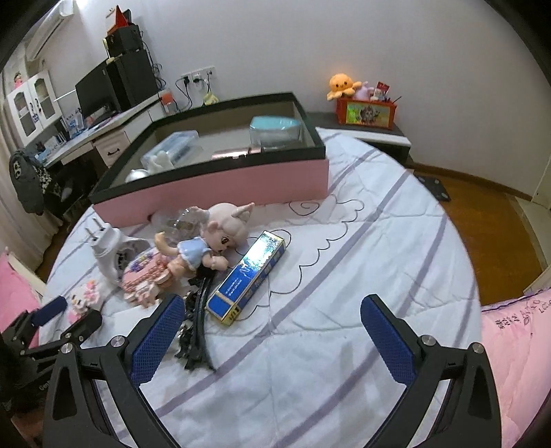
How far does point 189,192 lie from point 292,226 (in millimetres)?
104

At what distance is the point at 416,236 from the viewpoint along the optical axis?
164mm

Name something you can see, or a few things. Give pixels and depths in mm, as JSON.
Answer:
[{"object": "blue dress", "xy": [203, 245], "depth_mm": 160}, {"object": "teal tub", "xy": [274, 133], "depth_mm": 259}]

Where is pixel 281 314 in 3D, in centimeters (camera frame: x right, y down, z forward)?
(0.7, 5.4, 14.2)

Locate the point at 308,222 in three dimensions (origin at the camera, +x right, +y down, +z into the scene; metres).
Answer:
(0.033, -0.013, 0.191)

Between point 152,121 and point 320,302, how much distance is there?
4.472ft

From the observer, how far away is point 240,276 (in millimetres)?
152

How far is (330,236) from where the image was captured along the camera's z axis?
0.18 meters

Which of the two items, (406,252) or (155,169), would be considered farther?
(155,169)

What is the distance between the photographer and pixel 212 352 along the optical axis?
129 millimetres

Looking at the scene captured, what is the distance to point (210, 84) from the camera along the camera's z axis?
1.06 m

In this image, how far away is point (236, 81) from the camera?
1044 millimetres

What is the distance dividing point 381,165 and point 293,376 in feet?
0.81

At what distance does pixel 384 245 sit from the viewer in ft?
0.54

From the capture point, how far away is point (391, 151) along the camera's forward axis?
926 millimetres

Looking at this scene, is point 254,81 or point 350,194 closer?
point 350,194

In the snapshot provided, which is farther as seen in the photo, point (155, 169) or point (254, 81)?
point (254, 81)

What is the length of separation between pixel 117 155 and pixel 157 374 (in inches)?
49.75
